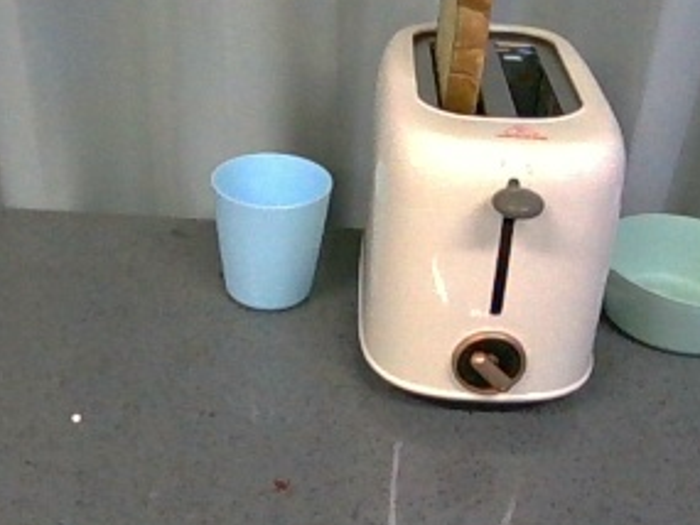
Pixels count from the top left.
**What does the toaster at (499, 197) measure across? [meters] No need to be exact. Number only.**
0.13

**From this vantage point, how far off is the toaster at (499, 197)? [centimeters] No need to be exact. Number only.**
46

